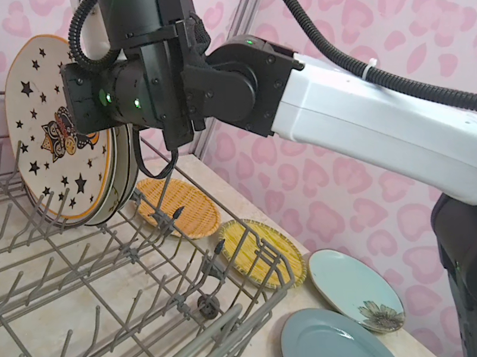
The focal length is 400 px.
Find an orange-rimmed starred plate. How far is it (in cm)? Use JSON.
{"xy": [65, 163], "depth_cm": 52.8}
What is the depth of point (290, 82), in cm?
29.2
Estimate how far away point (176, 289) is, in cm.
57.0
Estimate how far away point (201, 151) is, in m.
1.064
